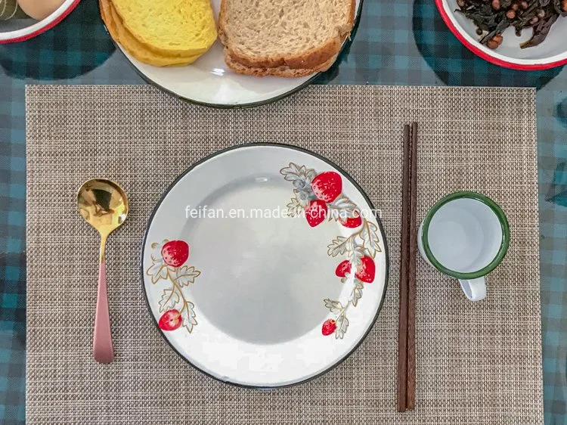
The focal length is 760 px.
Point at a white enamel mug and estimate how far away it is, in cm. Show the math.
Location: (465, 239)
Edges: (457, 192), (475, 300)
Span in pixels = sqrt((475 - 457)^2 + (300 - 192)^2) = 109 px
Physical span: about 9.3 cm
Distance from the camera = focal length * physical span / span in pixels = 760 * 9.3 / 109 = 64.8 cm
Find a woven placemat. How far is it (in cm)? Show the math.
Location: (351, 138)
Edges: (29, 252), (536, 259)
Span in pixels = sqrt((536 - 29)^2 + (259 - 252)^2) = 507 px
Physical span: about 44.9 cm
Distance from the camera = focal length * physical span / span in pixels = 760 * 44.9 / 507 = 67.3 cm
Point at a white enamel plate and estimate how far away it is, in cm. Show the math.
Location: (264, 266)
Edges: (141, 262), (386, 266)
Span in pixels = sqrt((386 - 141)^2 + (266 - 262)^2) = 245 px
Physical span: about 21.3 cm
Distance from the camera = focal length * physical span / span in pixels = 760 * 21.3 / 245 = 66.1 cm
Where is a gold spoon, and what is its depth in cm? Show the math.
Location: (106, 221)
Edges: (103, 178), (103, 361)
Span in pixels = 361 - 178 = 183 px
Physical span: about 16.0 cm
Distance from the camera = focal length * physical span / span in pixels = 760 * 16.0 / 183 = 66.4 cm
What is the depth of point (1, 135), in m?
0.673
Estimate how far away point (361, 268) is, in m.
0.655
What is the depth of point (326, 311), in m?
0.665
